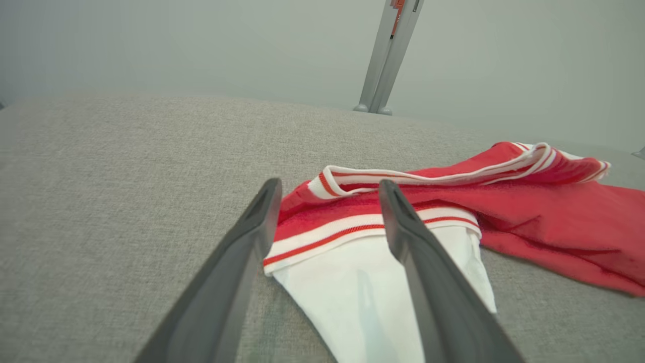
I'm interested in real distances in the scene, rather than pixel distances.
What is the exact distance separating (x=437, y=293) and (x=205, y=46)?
65.1cm

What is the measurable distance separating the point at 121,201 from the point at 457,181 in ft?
0.795

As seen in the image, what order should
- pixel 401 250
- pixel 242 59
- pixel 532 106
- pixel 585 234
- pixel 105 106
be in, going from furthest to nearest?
pixel 532 106, pixel 242 59, pixel 105 106, pixel 585 234, pixel 401 250

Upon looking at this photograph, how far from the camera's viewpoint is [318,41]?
55.1cm

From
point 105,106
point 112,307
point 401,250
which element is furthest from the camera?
point 105,106

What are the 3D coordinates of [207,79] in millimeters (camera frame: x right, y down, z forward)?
(-280, -230, 598)

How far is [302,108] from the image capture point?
0.341 m

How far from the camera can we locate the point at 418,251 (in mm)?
72

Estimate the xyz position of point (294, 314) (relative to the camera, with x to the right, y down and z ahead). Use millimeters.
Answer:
(-16, 81, 138)

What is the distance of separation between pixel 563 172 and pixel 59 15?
2.896 feet

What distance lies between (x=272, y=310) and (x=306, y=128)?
19.7 cm

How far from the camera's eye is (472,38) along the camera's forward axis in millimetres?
552

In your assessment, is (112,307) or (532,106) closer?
(112,307)

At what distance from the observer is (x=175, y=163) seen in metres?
0.210

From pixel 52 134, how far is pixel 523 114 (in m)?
0.959

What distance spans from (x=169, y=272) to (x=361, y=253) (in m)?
0.117

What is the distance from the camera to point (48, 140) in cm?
21.4

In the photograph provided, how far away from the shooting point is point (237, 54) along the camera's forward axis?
0.563 meters

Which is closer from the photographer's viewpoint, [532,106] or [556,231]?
[556,231]

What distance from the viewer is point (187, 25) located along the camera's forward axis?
1.710 feet

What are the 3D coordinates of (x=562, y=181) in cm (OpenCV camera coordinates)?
(19.3, 0.7, 19.0)

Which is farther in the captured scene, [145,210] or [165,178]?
[165,178]

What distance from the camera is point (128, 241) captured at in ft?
0.507
